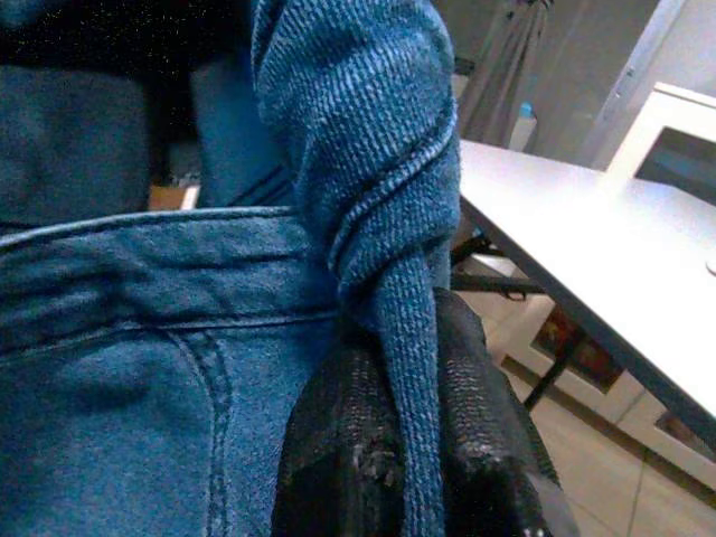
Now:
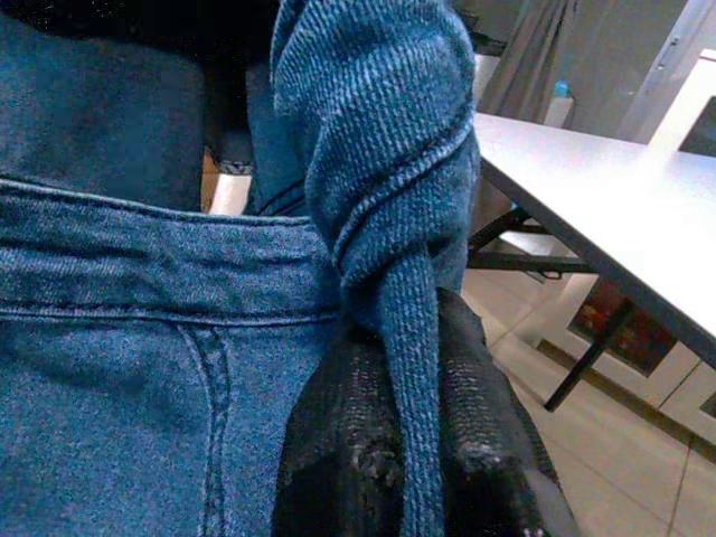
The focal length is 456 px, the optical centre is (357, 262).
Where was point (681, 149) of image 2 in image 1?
[637, 176]
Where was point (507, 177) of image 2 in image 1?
[471, 204]
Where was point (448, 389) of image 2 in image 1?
on the gripper
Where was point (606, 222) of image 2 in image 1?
[565, 252]
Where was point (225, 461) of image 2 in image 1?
moved
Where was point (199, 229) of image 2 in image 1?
moved
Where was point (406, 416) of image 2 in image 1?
on the gripper
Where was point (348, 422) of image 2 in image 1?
on the gripper
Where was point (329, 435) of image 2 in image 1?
on the gripper
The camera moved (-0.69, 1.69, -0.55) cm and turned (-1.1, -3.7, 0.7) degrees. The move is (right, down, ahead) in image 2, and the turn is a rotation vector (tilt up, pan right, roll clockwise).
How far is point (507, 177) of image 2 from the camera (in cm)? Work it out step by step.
Match in image 1: (471, 204)
Lens distortion: small
Without the rotation = (471, 204) rotated by (1.1, 3.7, -0.7) degrees = (502, 192)
Disparity in y = 192 − 177 = 15 px
Pixels from centre = 192 − 262 = -70 px
Depth = (focal length × move down − pixels from centre × move ahead) ÷ disparity = (456 × 1.69 − (-70) × (-0.55)) ÷ 15 = (770.64 − 38.5) ÷ 15 = 732.14 ÷ 15 = 48.8 cm
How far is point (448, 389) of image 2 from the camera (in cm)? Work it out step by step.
Match in image 1: it moves with the camera, so can't triangulate
Estimated depth ≈ 6.2 cm
